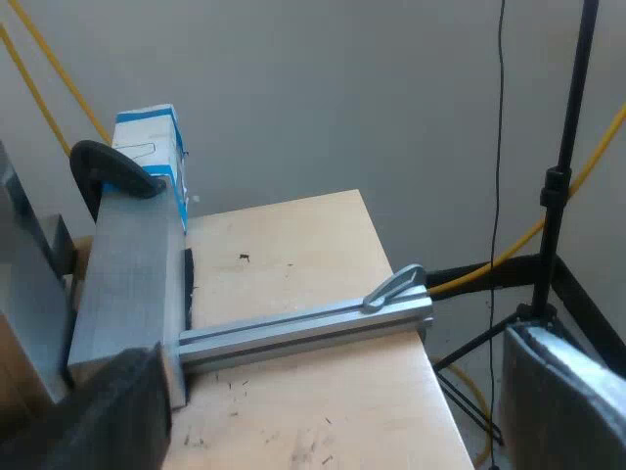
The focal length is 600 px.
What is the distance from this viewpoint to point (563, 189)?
2.856 feet

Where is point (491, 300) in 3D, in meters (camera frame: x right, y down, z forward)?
(0.477, 0.153, 1.686)

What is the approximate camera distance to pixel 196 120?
46.10 inches

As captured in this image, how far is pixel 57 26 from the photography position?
1021 millimetres

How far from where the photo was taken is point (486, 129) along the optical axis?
1.312m

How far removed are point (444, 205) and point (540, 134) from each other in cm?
25.9

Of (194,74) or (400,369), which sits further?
(194,74)

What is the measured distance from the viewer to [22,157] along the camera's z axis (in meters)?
1.140

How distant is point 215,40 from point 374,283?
2.148 feet

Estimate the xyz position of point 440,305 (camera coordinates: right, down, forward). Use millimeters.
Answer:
(341, 170, 1717)

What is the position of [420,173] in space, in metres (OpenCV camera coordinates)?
(0.222, -0.162, 1.348)

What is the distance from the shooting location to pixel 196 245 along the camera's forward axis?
732 mm

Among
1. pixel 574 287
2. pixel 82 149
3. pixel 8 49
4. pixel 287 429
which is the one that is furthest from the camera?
pixel 574 287

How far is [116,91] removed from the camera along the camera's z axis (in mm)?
1108

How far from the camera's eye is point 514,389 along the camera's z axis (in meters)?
0.102

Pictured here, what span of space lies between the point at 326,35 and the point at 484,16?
309mm

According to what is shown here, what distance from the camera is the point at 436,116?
126.7cm

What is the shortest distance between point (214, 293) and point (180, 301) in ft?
0.177

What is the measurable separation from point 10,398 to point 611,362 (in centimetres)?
141.6

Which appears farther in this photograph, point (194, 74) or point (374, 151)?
point (374, 151)

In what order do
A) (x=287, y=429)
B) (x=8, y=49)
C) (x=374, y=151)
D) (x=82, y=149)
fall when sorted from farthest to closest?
(x=374, y=151) > (x=8, y=49) > (x=82, y=149) > (x=287, y=429)

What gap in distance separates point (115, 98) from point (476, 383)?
3.401ft
